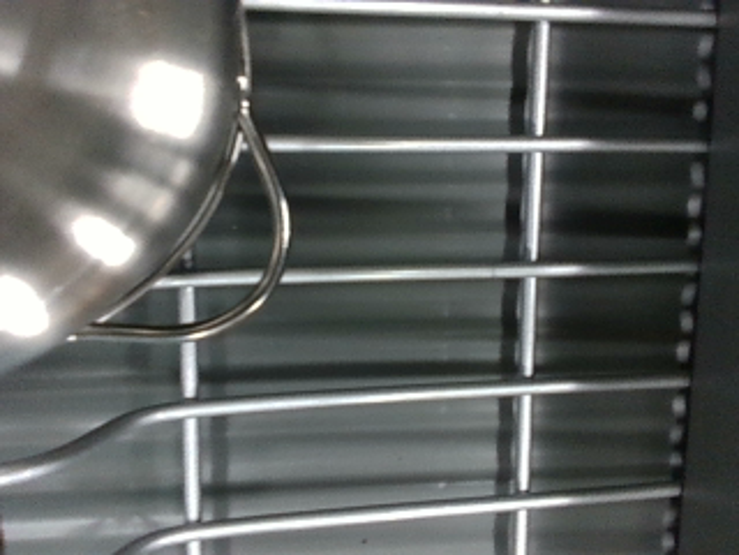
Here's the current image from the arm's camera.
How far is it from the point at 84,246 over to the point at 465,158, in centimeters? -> 11 centimeters
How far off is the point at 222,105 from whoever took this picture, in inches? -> 4 inches
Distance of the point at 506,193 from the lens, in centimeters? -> 19 centimeters
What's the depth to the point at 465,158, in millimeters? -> 182 millimeters
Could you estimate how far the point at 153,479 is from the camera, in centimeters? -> 19 centimeters
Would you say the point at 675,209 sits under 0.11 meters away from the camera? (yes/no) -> no
